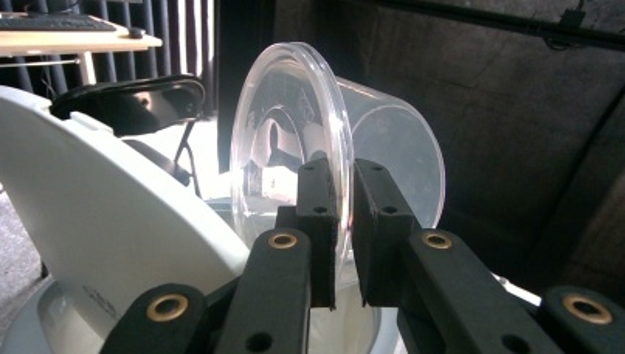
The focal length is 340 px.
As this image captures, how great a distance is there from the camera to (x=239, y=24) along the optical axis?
4.238 feet

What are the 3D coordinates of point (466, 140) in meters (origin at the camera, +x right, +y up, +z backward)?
(0.531, 0.126, -1.170)

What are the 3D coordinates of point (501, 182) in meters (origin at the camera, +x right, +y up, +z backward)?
(0.643, -0.019, -1.147)

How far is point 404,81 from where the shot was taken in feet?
3.992

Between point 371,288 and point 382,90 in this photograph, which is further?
point 382,90

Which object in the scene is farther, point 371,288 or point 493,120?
point 493,120

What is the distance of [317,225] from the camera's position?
0.261ft

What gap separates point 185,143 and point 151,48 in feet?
4.108

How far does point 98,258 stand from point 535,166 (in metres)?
1.245

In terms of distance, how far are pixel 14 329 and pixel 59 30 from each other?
59.12 inches

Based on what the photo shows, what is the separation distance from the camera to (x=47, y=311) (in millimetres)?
175

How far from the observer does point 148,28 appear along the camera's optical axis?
6.424ft

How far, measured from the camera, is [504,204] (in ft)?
3.824

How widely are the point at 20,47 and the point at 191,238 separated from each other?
1407 millimetres

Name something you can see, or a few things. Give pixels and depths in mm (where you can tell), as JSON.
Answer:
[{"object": "cup", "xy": [290, 146]}, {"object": "raised white lid", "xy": [96, 216], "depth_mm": 96}]

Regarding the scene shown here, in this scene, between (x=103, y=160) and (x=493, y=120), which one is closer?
(x=103, y=160)

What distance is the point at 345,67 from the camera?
1323 millimetres

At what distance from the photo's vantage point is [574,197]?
1.045m
